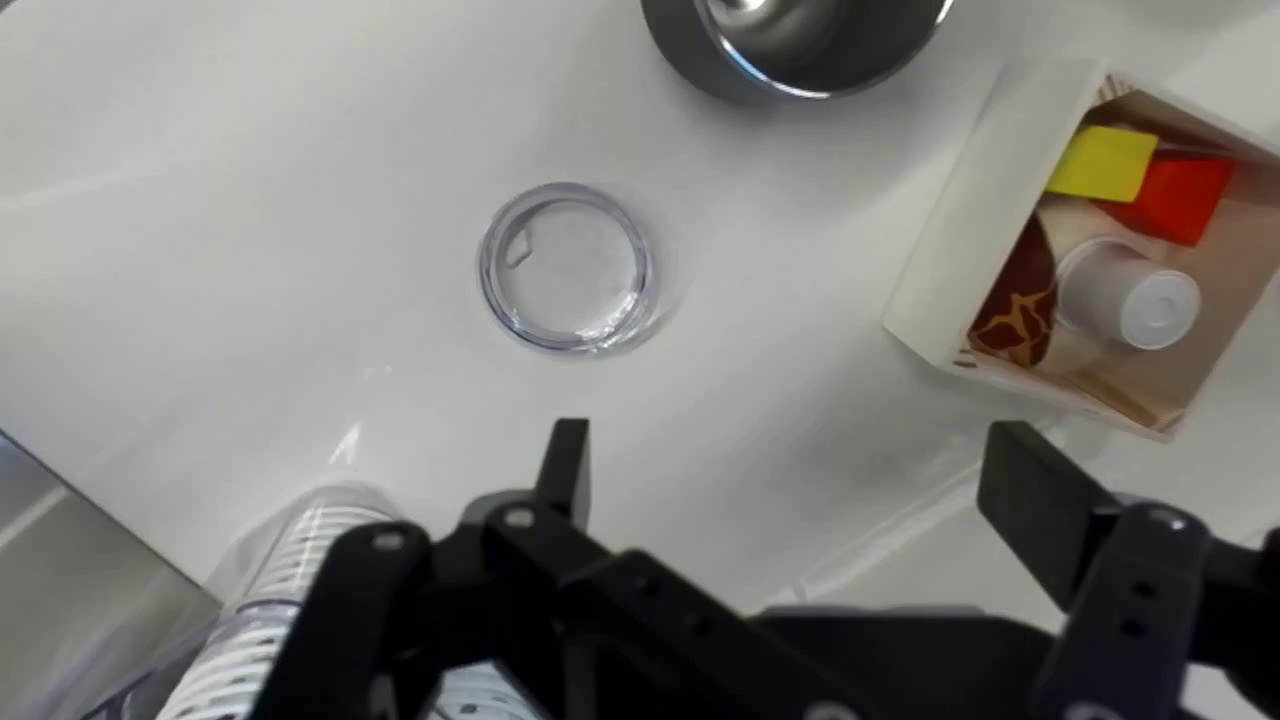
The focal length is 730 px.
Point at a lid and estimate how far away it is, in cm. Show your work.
Pixel: (566, 258)
Edge pixels: (479, 268), (652, 268)
Size in pixels = 652 - 479 = 173 px
Actual size ≈ 7.8 cm
Depth = focal length * actual size / size in pixels = 730 * 7.8 / 173 = 32.9 cm
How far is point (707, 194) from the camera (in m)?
0.330
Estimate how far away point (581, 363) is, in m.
0.353
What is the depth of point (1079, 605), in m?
0.088
